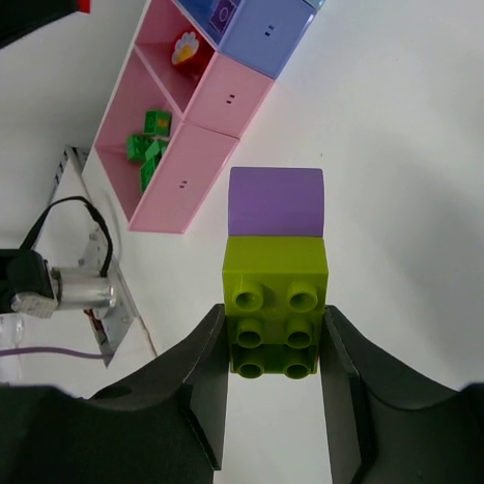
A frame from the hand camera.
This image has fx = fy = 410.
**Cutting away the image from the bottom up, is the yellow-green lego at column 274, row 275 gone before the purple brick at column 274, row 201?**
yes

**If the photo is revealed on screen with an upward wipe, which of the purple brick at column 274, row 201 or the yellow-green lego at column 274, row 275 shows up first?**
the yellow-green lego

